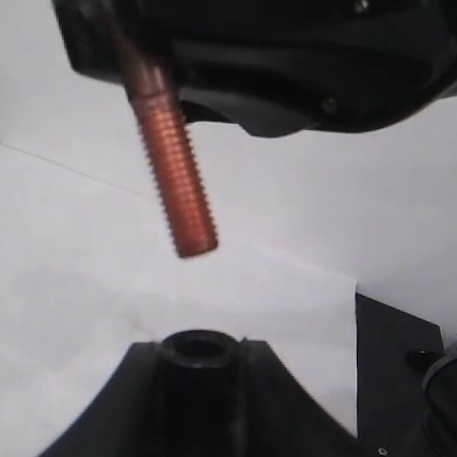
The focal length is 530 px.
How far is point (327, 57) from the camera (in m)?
0.120
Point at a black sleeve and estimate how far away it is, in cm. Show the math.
Location: (197, 428)
Opposite edges: (162, 420), (241, 420)
Apparent size = 241 - 162 = 79 px
Actual size ≈ 1.6 cm
Distance = focal length × actual size / apparent size = 530 × 1.6 / 79 = 10.7 cm
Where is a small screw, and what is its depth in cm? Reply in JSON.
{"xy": [328, 105], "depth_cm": 14.0}
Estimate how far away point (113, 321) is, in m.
0.556
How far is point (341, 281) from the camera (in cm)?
75.2
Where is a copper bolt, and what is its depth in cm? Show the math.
Location: (170, 160)
Opposite edges: (137, 48), (202, 255)
Apparent size = √((202 - 137)² + (255 - 48)²) = 217 px
Actual size ≈ 4.3 cm
Distance = focal length × actual size / apparent size = 530 × 4.3 / 217 = 10.5 cm
